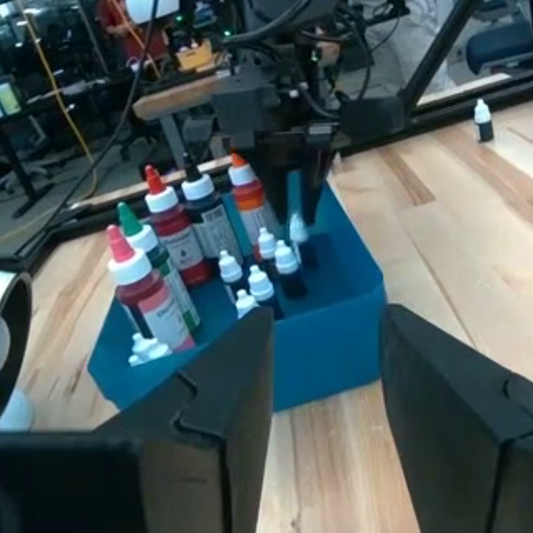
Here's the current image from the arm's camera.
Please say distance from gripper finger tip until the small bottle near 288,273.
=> Around 33.5 centimeters
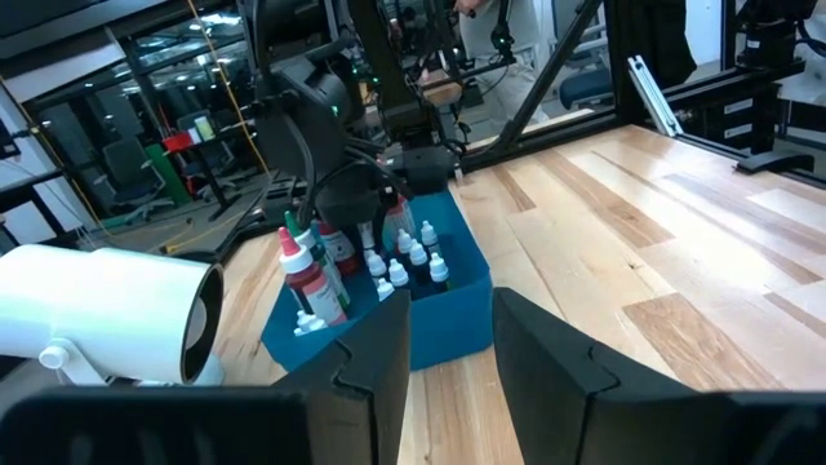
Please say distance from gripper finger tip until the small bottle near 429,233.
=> Around 34.9 centimeters
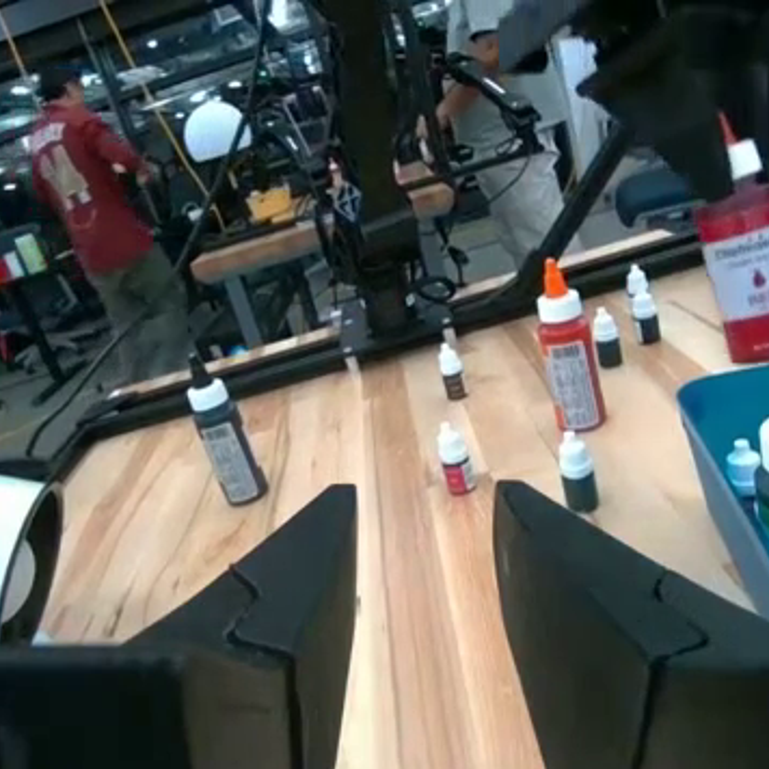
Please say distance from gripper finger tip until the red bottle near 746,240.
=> Around 26.9 centimeters
